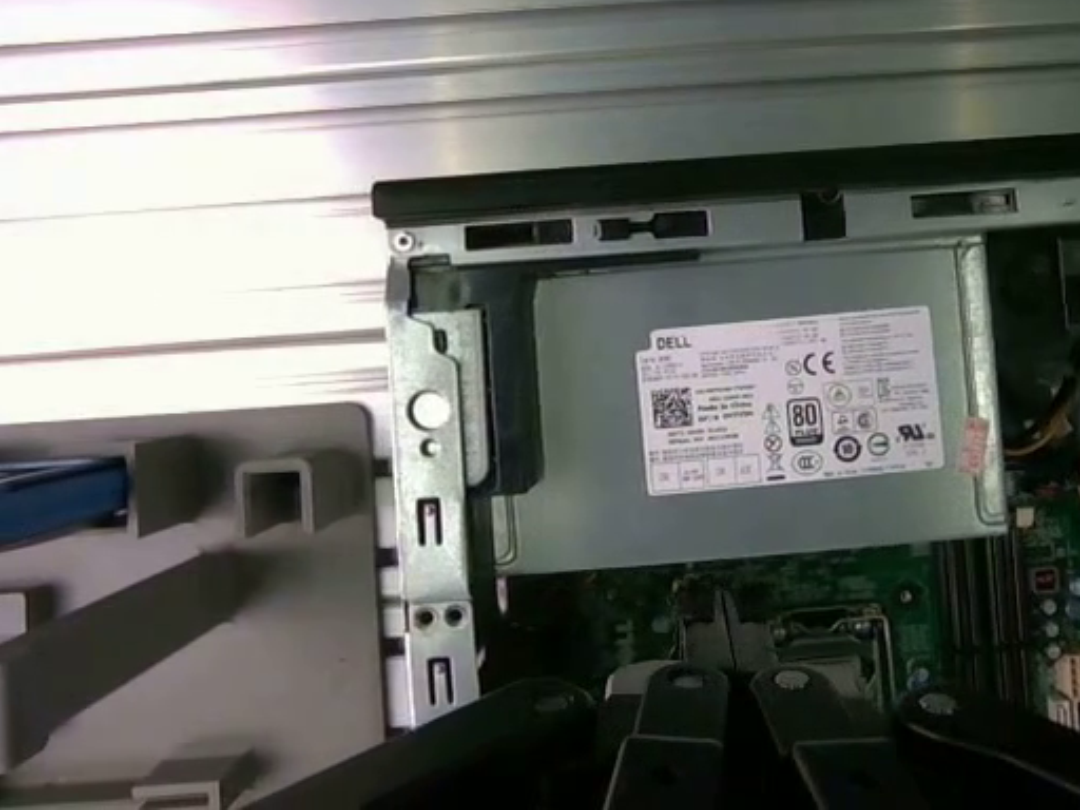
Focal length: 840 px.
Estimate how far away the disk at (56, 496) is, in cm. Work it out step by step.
True size ≈ 2.7 cm
Opposite edges: (54, 461), (59, 537)
Size in the image = √((59 - 54)² + (537 - 461)²) = 76 px
Distance from the camera = focal length · true size / size in the image = 840 · 2.7 / 76 = 29.8 cm
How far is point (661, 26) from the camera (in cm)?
38.0
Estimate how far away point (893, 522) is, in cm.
21.5
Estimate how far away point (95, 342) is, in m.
0.372
